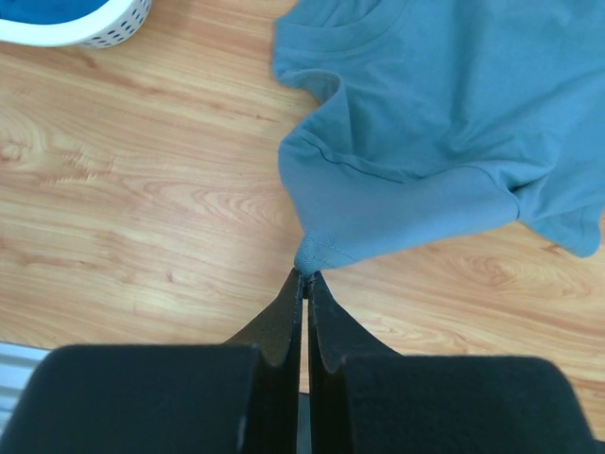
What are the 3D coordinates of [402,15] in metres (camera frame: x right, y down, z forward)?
(0.083, -0.190, 0.324)

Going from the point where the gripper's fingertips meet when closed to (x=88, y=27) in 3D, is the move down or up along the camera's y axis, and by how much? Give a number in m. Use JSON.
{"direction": "up", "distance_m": 0.148}

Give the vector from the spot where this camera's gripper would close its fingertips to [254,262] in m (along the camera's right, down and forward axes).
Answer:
(-0.050, 0.010, 0.200)

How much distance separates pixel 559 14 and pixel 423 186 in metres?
0.198

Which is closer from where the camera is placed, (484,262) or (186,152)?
(186,152)

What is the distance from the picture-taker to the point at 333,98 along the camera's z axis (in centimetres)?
31.3

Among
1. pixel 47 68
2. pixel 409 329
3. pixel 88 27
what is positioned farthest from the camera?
pixel 409 329

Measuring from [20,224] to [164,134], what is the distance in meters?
0.148

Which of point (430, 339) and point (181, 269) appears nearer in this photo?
point (181, 269)

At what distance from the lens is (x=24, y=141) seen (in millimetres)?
311

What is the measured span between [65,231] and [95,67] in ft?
0.473

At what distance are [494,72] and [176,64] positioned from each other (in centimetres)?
28.3

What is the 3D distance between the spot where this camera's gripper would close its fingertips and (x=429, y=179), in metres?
0.210

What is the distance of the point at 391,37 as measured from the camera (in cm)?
32.5

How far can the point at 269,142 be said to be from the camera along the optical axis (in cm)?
33.8

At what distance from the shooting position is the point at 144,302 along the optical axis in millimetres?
339

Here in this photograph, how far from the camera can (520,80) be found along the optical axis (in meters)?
0.331

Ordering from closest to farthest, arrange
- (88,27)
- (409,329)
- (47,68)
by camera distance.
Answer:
(88,27) → (47,68) → (409,329)

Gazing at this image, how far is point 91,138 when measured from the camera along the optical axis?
31.8 cm

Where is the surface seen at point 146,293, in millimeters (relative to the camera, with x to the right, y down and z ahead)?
(-150, 59, 339)

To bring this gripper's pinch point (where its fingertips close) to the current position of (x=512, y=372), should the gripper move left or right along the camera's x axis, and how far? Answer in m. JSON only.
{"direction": "right", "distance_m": 0.019}

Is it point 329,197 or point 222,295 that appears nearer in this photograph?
point 329,197

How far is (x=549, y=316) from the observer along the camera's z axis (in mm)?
397

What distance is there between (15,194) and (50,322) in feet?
0.383

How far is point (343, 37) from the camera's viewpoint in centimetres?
32.4

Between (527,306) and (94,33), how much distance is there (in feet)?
1.492

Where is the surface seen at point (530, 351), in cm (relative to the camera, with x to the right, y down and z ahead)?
(24.2, 13.3, 39.8)
